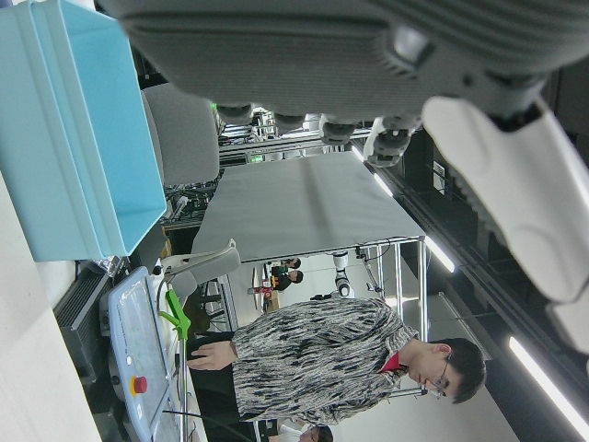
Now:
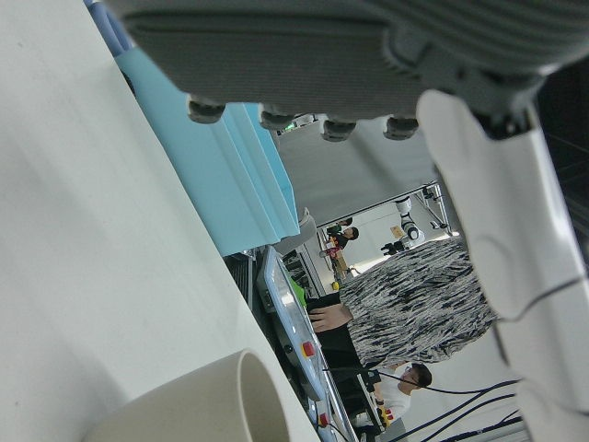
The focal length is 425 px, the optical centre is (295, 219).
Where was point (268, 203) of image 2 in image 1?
[95, 214]
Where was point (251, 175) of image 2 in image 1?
[81, 180]
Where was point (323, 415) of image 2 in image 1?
out of view
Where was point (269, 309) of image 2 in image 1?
[104, 332]
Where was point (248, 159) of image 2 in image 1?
[81, 163]
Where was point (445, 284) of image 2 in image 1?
[340, 345]
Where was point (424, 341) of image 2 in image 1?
[309, 400]
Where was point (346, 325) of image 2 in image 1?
[231, 367]
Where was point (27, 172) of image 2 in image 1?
out of view
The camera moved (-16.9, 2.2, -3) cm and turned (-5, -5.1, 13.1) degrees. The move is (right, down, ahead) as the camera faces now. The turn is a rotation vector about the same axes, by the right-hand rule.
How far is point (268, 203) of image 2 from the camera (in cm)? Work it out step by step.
Same point in image 1: (95, 214)
Lens distortion: small
Without the rotation = (95, 214) rotated by (5, 5.1, -13.1) degrees = (139, 218)
Disparity in x = 139 − 268 = -129 px
Pixels from centre = 139 − 295 = -156 px
Depth = (focal length × move right − pixels from centre × move ahead) / disparity = (425 × (-16.9) − (-156) × (-3)) / (-129) = (-7182.5 − 468) / (-129) = -7650.5 / (-129) = 59.3 cm
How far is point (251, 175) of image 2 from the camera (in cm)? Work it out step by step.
Same point in image 1: (81, 180)
Lens distortion: small
Without the rotation = (81, 180) rotated by (5, 5.1, -13.1) degrees = (118, 189)
Disparity in x = 118 − 251 = -133 px
Pixels from centre = 118 − 295 = -177 px
Depth = (focal length × move right − pixels from centre × move ahead) / disparity = (425 × (-16.9) − (-177) × (-3)) / (-133) = (-7182.5 − 531) / (-133) = -7713.5 / (-133) = 58.0 cm
